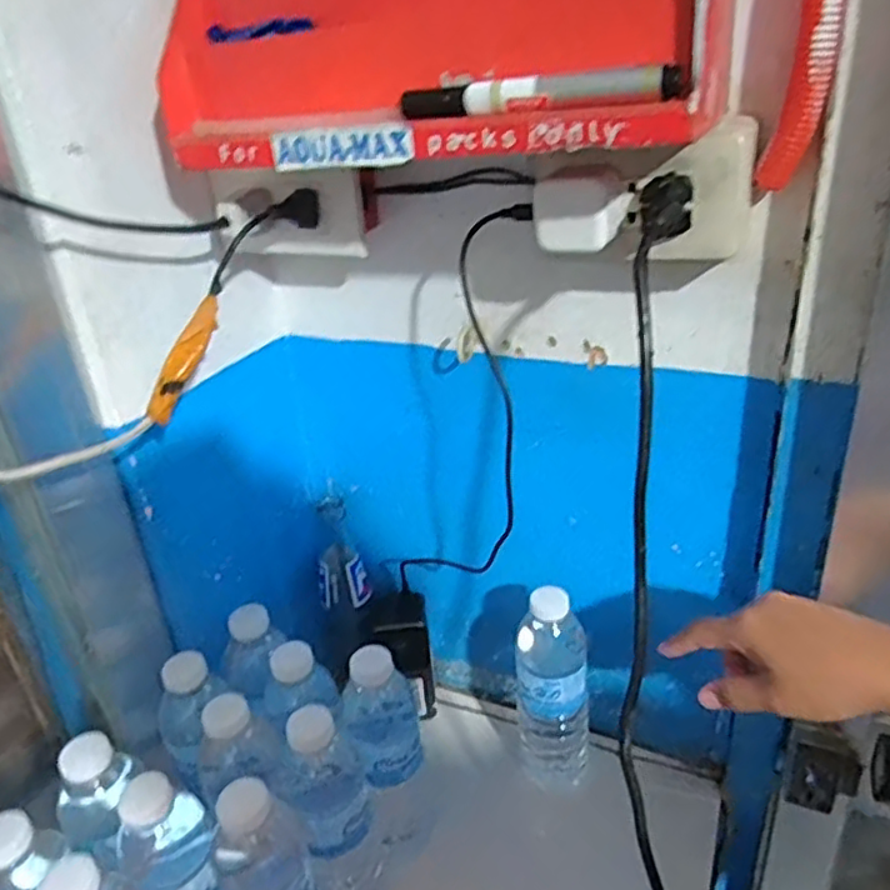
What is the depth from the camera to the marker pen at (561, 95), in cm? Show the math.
Edge pixels: (400, 104), (687, 80)
Real size across the line of sight ≈ 14.0 cm
Size in the image = √((687 − 400)² + (104 − 80)²) = 288 px
Focal length ≈ 720 px
Depth = focal length × real size / size in the image = 720 × 14.0 / 288 = 35.0 cm
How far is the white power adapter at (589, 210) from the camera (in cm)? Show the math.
Edge pixels: (532, 203), (631, 203)
Real size across the line of sight ≈ 5.9 cm
Size in the image = 631 − 532 = 99 px
Depth = focal length × real size / size in the image = 720 × 5.9 / 99 = 42.9 cm
